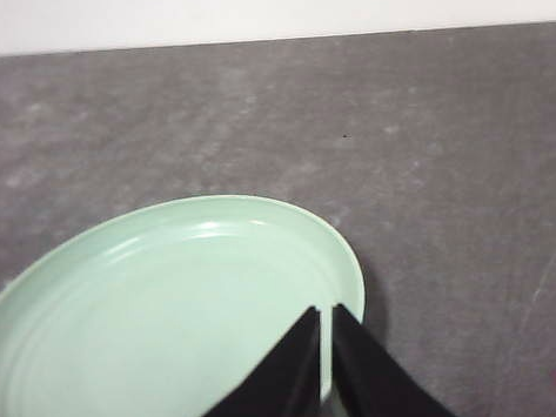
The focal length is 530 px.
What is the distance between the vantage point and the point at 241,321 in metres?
0.289

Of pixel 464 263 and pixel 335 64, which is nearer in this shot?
pixel 464 263

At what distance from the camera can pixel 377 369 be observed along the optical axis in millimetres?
90

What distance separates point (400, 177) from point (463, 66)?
0.228 m

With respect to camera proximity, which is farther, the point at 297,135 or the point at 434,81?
the point at 434,81

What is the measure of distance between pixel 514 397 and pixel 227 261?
17.8cm

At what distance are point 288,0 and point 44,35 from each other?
0.369 meters

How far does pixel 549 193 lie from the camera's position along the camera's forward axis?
34.2 centimetres

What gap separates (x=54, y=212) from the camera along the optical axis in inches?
16.85

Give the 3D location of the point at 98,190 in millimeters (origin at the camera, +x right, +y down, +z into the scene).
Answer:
(-145, -15, 445)

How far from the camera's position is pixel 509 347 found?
249 mm

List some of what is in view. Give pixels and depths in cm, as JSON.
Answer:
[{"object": "plate", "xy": [149, 338], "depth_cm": 29.2}]

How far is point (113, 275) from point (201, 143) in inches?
7.12

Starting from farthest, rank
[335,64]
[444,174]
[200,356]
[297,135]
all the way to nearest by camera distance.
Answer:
[335,64], [297,135], [444,174], [200,356]

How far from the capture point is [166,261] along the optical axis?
348 millimetres

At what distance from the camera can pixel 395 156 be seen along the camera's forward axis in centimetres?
41.4

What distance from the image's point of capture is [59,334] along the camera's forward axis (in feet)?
1.002

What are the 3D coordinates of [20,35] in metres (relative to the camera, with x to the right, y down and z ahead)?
(-0.374, -0.253, 0.806)
